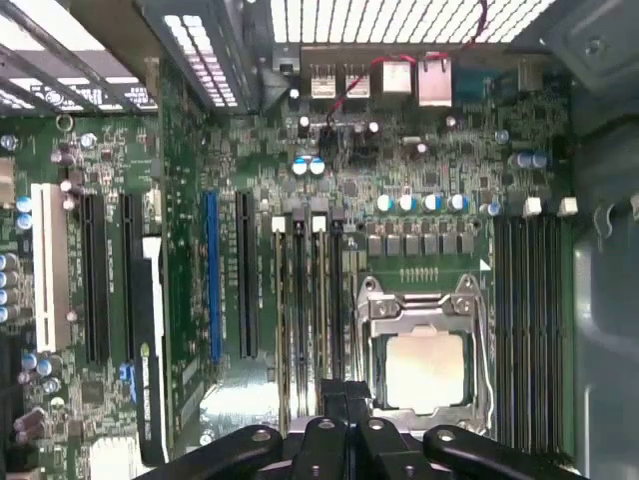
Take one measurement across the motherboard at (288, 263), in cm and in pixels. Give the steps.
Actual span ≈ 18.2 cm
Edges: (288, 92), (288, 425)
Span in the image = 425 - 92 = 333 px
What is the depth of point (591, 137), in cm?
20.7
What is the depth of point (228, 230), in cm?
21.8
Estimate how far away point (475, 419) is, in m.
0.220
